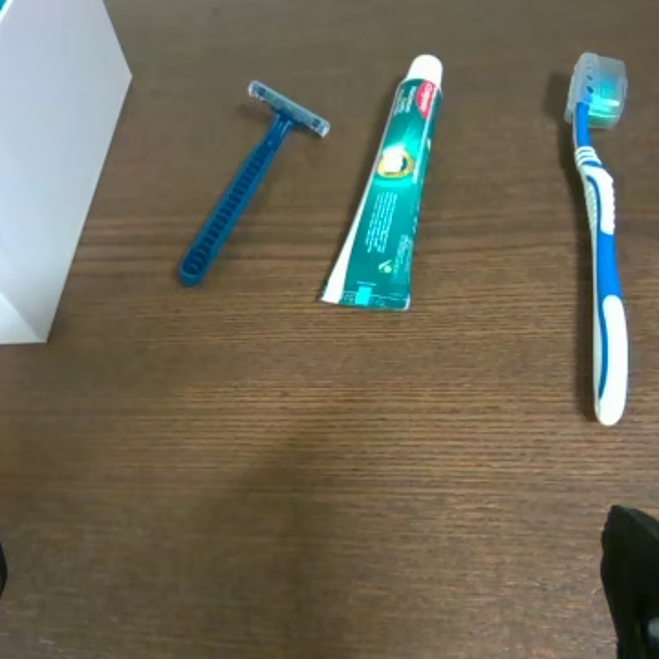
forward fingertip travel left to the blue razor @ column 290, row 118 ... 25.0 cm
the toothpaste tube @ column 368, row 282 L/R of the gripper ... right
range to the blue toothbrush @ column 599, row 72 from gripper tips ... 28.1 cm
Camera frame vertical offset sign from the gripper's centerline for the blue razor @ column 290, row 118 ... up
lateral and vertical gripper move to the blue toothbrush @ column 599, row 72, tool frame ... 14.5 cm right, then 6.5 cm up
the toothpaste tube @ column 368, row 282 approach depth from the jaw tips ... 15.2 cm
